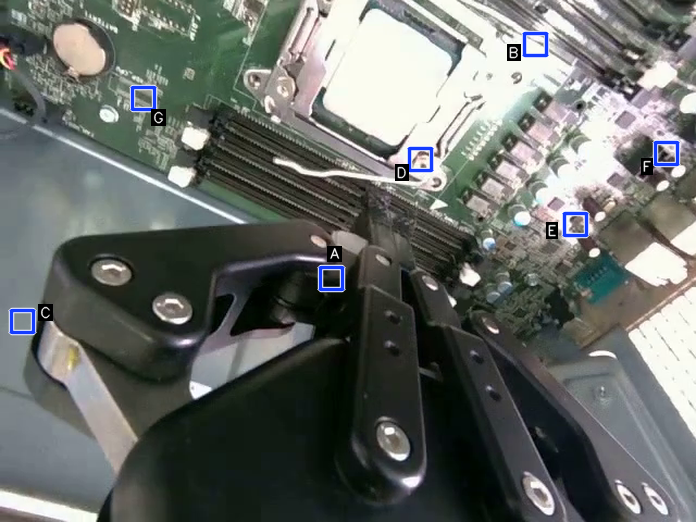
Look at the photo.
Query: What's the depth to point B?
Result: 170 mm
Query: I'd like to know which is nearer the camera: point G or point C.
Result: Point G
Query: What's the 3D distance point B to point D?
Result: 63 mm
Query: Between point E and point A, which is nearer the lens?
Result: Point A
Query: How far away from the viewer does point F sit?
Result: 185 mm
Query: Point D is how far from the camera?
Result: 195 mm
